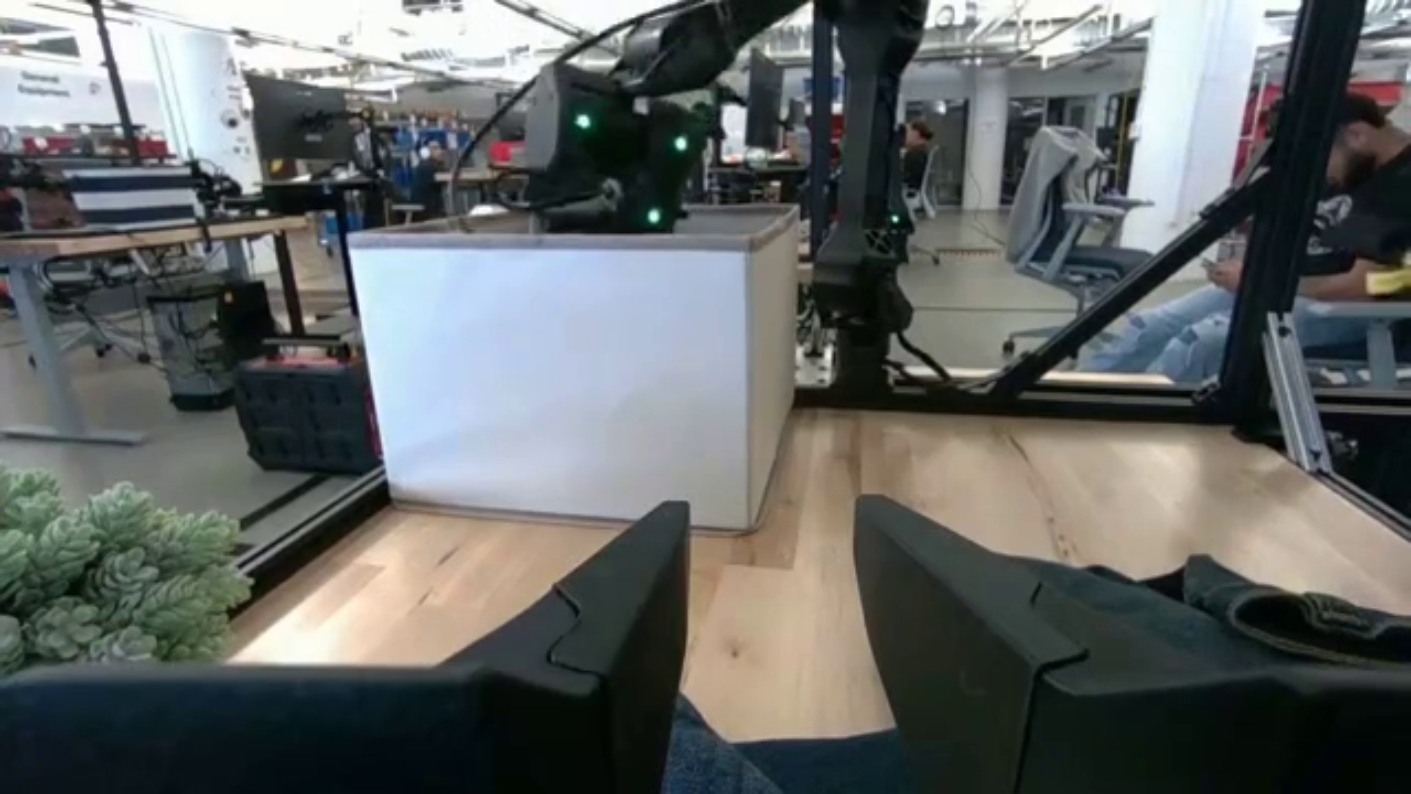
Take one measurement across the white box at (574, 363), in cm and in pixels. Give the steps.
Real size: about 20.6 cm
Opposite edges: (574, 234), (574, 517)
Size in pixels = 517 - 234 = 283 px
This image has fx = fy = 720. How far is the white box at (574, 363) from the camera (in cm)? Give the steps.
Depth = focal length * real size / size in pixels = 720 * 20.6 / 283 = 52.4 cm
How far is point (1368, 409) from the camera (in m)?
0.65
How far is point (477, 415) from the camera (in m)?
0.52
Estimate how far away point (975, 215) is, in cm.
455.0
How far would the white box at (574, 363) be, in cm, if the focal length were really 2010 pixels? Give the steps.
Depth = focal length * real size / size in pixels = 2010 * 20.6 / 283 = 146.3 cm
